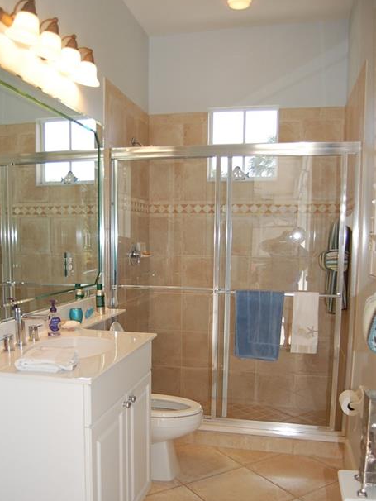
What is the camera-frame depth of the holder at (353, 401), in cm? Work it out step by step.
Opposite edges: (351, 389), (351, 416)
Actual size across the view ≈ 13.0 cm
Size in pixels = 416 - 389 = 27 px
Focal length ≈ 470 px
Distance = focal length · actual size / size in pixels = 470 · 13.0 / 27 = 226.3 cm
